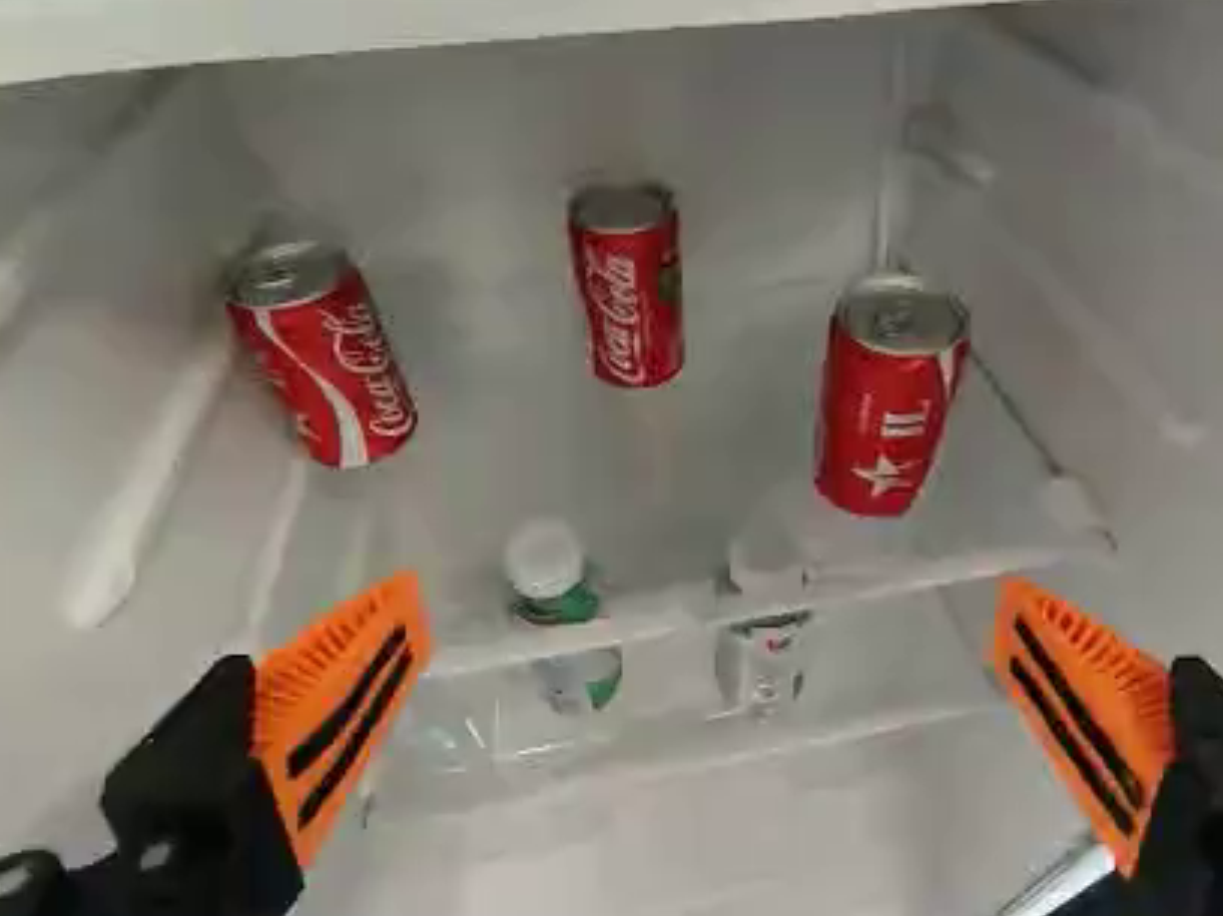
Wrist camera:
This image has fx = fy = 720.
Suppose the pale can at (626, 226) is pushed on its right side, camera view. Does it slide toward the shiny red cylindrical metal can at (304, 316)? yes
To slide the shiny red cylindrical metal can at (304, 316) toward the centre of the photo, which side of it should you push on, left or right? left
